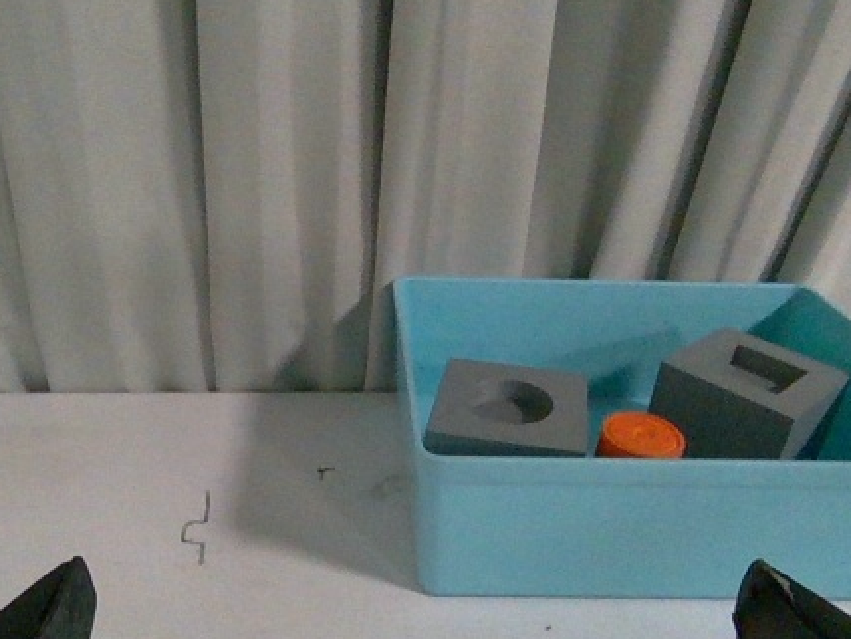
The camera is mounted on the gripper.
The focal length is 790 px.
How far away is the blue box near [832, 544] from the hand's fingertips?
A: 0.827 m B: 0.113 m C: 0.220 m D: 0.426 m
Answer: D
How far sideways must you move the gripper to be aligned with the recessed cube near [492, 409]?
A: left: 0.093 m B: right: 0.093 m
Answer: B
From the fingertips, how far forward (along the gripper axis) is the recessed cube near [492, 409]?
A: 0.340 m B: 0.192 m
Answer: A
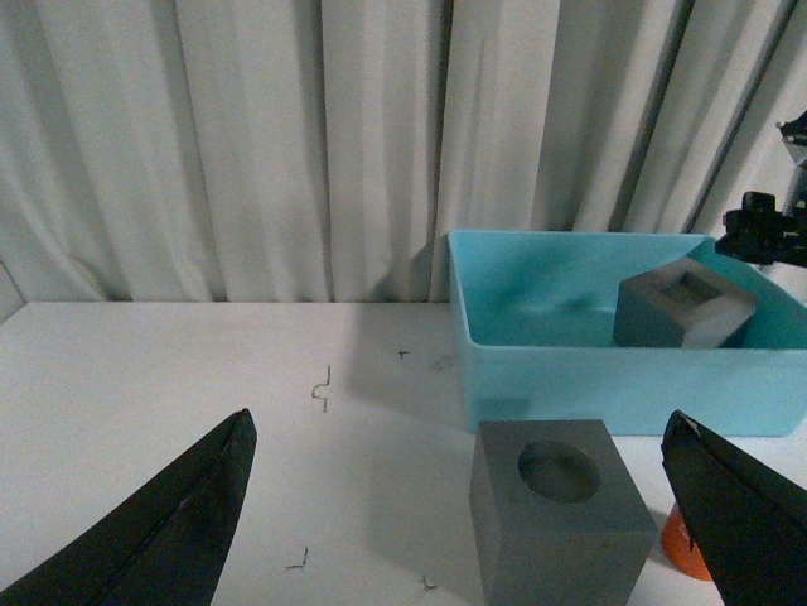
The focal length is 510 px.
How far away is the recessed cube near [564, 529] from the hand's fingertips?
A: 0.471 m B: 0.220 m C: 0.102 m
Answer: B
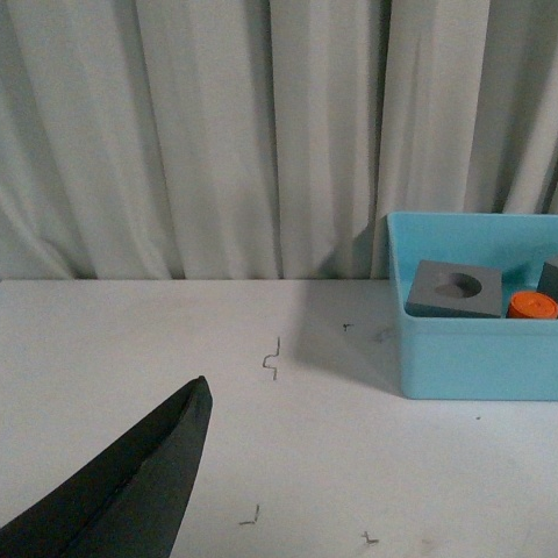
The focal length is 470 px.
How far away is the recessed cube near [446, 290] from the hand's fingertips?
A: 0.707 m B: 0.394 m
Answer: B
